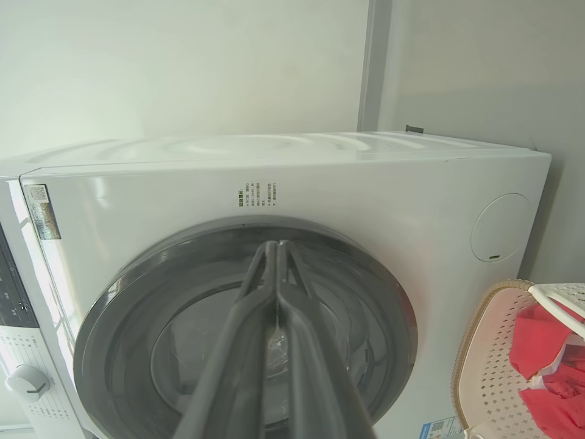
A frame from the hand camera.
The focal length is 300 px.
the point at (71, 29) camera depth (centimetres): 77
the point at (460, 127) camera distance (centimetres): 66
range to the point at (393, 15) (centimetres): 92
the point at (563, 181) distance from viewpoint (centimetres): 45
